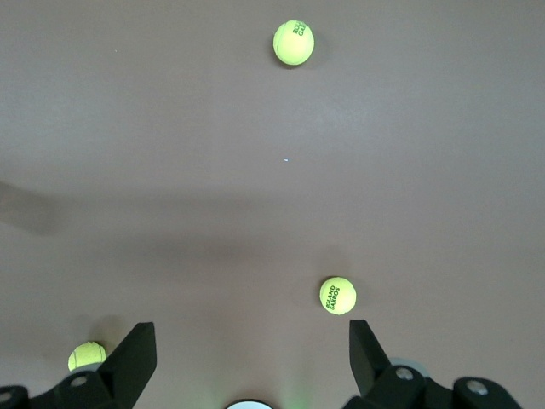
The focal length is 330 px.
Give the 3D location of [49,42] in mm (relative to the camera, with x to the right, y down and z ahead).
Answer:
(-407, -296, 591)

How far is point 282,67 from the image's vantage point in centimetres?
59.3

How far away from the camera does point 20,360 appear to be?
2.312 ft

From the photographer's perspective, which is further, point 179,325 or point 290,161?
point 179,325

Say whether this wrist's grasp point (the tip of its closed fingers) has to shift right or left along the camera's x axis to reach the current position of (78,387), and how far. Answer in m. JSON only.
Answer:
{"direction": "left", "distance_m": 0.049}

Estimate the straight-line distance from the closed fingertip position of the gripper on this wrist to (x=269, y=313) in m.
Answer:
0.54

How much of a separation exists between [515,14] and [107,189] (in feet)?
2.65

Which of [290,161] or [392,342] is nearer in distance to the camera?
[290,161]

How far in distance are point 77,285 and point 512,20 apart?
962 mm

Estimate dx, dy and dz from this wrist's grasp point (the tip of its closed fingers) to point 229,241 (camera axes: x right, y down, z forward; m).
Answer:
(-0.078, 0.011, 0.488)

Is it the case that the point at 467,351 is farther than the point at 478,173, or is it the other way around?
the point at 467,351

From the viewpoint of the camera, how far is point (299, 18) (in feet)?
1.90

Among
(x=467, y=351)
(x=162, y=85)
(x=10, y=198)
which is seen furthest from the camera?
(x=467, y=351)

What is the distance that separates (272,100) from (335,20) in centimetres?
17.7

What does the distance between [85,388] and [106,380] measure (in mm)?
14

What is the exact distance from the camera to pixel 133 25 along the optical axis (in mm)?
585

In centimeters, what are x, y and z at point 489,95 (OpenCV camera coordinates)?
(39.2, -20.2, 59.6)

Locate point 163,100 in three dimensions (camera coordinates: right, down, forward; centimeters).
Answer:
(-20.4, -19.4, 60.6)

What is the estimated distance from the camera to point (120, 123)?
0.61m

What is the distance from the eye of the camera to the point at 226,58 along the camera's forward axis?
1.942 ft

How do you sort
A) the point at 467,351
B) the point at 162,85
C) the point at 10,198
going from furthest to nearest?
the point at 467,351 → the point at 10,198 → the point at 162,85

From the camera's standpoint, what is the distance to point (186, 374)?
2.312ft

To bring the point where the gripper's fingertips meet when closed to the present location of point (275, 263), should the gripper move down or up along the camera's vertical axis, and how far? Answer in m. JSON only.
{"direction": "down", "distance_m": 0.055}

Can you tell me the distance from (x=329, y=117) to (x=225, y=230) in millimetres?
293

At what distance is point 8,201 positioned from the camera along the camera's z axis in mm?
644

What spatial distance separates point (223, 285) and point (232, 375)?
205 millimetres

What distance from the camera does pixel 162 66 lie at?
0.60 meters
